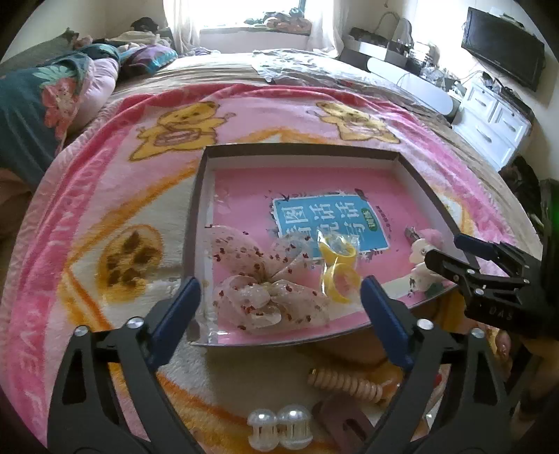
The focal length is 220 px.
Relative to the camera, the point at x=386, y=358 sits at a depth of 145 mm.
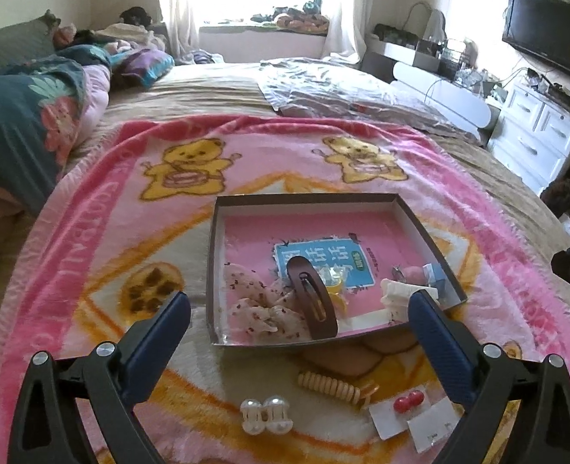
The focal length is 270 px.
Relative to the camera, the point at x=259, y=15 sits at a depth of 2126 mm.
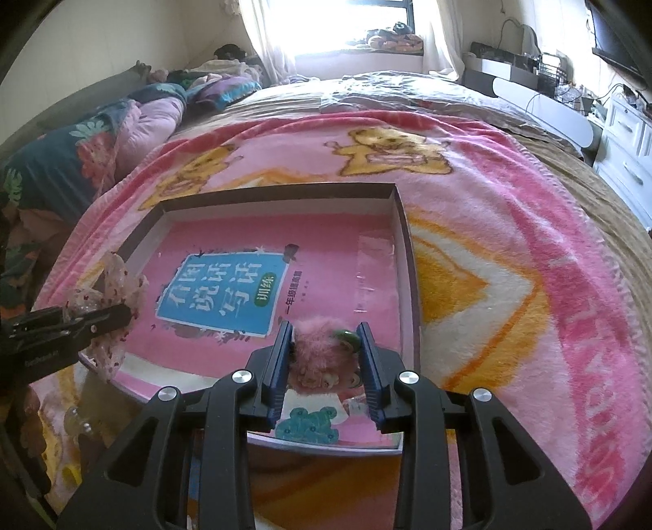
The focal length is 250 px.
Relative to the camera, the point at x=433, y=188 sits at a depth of 278 mm.
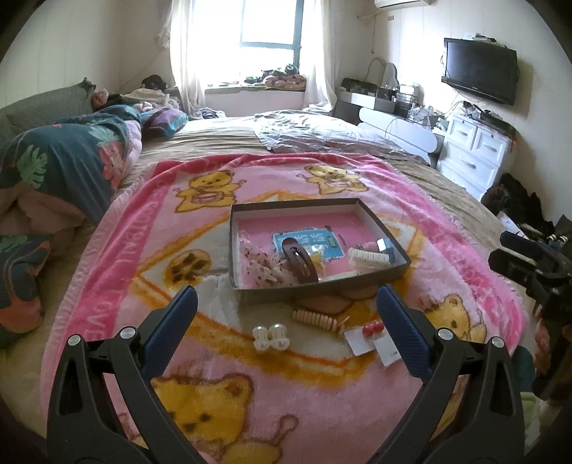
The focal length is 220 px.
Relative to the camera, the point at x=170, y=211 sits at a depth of 496 mm.
